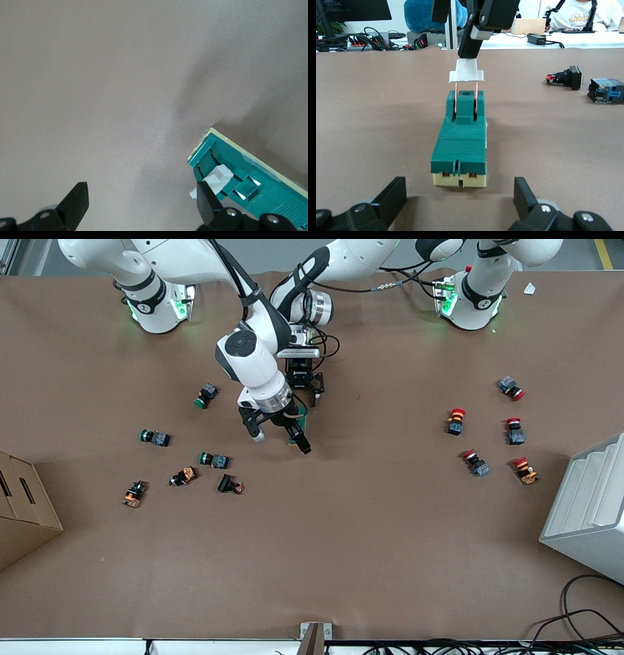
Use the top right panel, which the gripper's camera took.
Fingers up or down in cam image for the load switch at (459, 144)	up
